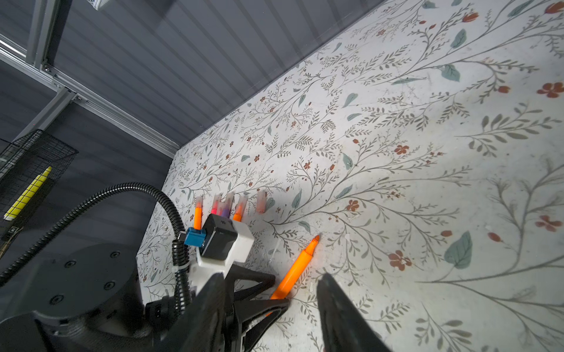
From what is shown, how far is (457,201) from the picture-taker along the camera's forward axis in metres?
0.194

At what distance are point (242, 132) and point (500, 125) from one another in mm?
473

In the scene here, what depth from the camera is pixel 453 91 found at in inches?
9.50

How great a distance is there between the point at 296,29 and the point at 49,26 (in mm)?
630

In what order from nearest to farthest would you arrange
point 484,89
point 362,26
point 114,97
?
point 484,89, point 362,26, point 114,97

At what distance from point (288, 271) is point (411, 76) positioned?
1.027 feet

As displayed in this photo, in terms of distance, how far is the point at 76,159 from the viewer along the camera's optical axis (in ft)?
2.074

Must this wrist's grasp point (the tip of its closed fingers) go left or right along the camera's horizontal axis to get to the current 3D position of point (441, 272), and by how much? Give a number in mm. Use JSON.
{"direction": "right", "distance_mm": 156}

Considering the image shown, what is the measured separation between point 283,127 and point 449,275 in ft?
1.113

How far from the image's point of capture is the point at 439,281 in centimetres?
17.9

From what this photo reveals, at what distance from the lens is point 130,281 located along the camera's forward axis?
14.8 centimetres

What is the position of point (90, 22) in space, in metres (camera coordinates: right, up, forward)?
(-0.472, 0.365, 0.512)

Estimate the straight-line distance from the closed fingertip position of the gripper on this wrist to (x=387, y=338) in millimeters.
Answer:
170

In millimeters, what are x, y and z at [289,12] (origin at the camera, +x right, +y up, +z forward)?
(41, 351, 463)

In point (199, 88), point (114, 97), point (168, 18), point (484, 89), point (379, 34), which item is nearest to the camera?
point (484, 89)

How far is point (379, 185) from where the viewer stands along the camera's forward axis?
0.249 metres

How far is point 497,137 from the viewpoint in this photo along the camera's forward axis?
196mm

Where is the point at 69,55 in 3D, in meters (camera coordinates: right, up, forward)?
(-0.604, 0.328, 0.589)

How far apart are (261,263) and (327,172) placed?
169 millimetres

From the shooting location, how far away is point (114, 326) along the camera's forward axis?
0.469 ft

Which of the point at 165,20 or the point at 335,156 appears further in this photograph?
the point at 165,20

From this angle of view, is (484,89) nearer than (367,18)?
Yes

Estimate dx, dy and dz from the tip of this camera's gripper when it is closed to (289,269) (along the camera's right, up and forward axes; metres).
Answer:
(0.025, -0.072, 0.169)

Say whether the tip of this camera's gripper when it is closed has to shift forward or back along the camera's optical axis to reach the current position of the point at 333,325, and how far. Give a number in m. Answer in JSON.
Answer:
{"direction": "back", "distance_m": 0.019}

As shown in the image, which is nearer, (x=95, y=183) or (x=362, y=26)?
(x=362, y=26)

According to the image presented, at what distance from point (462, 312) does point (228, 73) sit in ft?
2.141

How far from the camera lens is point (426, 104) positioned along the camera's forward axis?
256 millimetres
